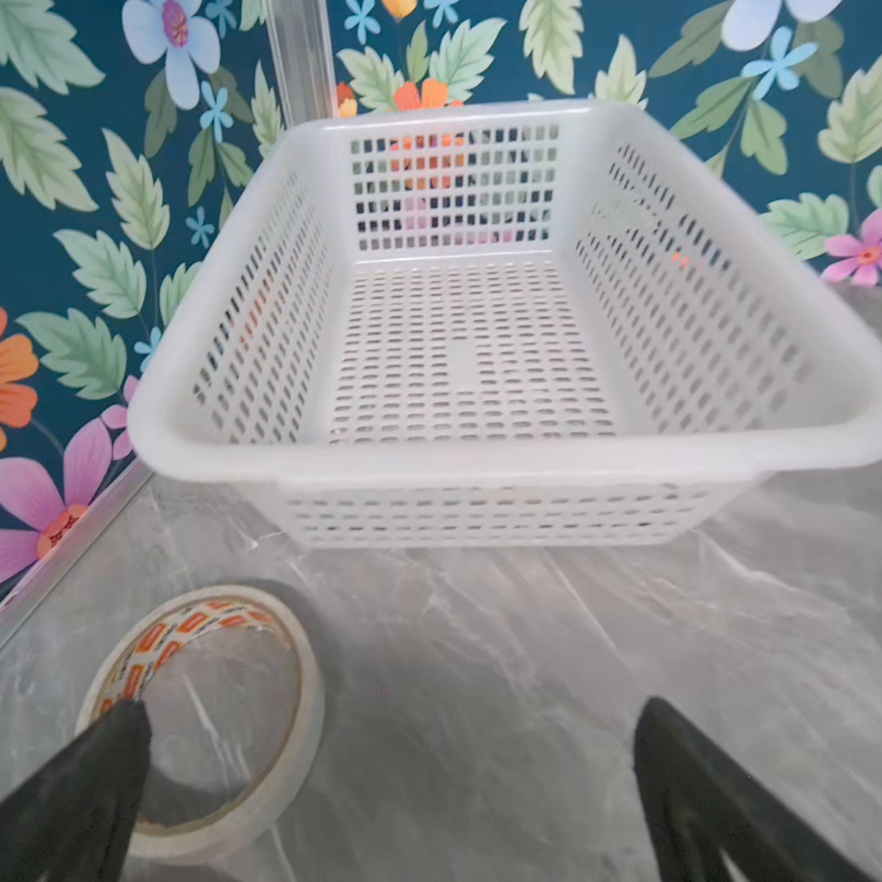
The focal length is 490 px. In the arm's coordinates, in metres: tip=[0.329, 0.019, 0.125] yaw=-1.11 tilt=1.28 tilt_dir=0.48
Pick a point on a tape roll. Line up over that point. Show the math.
Tape roll: at (206, 717)
Where the gripper would land: (409, 858)
Gap right in the image ≈ -0.083 m
Gap up in the image ≈ 0.046 m
Image right, in the arm's axes = (cos(yaw), sin(yaw)) = (cos(-1.11), sin(-1.11)) = (0.445, -0.896)
Image up, in the arm's axes = (-sin(yaw), cos(yaw)) = (0.896, 0.445)
Move = gap right · image right + gap up · image up = -0.083 · (0.445, -0.896) + 0.046 · (0.896, 0.445) = (0.004, 0.095) m
Goal = tip + move = (0.329, 0.019) + (0.004, 0.095) = (0.333, 0.114) m
Distance to move = √(0.004² + 0.095²) = 0.095 m
Already lined up (within 0.02 m)? 0.095 ≥ 0.02, so no
